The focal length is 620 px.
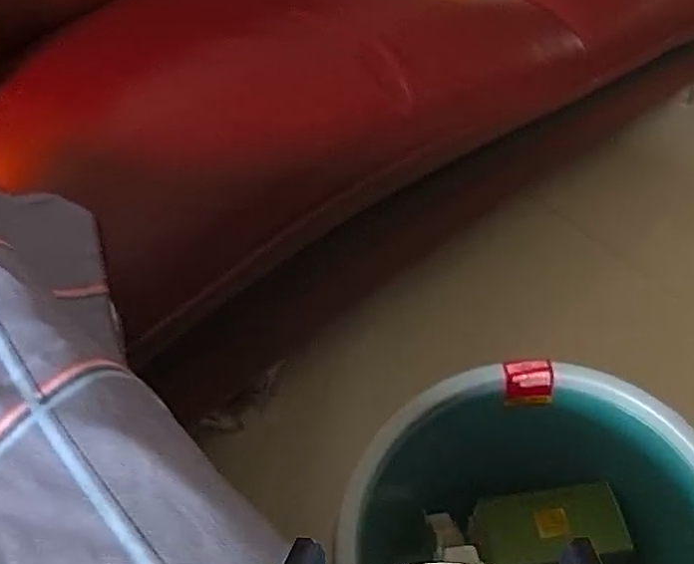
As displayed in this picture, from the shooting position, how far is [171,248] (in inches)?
19.94

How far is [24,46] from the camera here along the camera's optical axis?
767 millimetres

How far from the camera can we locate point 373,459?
31.9cm

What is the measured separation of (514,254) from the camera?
1.022 metres

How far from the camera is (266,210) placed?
554 mm

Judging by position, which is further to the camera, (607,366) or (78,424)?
(607,366)

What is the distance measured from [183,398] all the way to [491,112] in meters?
0.474

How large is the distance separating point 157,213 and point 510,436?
0.339m

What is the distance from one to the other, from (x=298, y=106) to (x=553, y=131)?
1.469ft

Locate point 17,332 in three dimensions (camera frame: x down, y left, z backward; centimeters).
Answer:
(2.0, 19.1, -31.8)

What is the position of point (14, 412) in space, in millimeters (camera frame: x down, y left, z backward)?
(58, 175, -282)

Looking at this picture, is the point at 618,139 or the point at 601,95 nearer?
the point at 601,95

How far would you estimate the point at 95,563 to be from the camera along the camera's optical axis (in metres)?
0.230

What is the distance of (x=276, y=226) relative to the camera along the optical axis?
565mm

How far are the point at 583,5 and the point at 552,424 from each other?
72.5 cm

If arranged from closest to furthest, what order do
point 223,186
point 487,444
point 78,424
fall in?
point 78,424 → point 487,444 → point 223,186

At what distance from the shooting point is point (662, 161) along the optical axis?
1219mm

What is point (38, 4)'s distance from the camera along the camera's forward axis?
2.495ft

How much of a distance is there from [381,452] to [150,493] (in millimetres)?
129

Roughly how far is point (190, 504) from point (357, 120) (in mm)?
437

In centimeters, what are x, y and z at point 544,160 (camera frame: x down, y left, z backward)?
(-19.5, -29.6, -90.2)

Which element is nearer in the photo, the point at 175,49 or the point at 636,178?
the point at 175,49

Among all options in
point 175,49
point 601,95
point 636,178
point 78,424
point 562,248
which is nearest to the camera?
point 78,424
